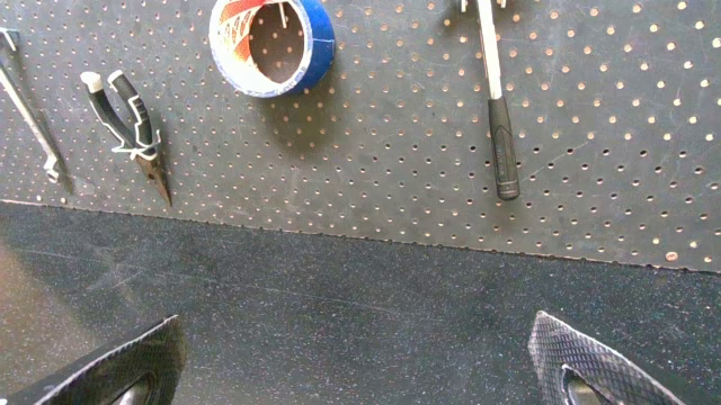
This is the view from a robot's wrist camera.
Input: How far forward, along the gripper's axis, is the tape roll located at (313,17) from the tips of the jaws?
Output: roughly 251 mm
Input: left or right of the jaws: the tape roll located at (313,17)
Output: left
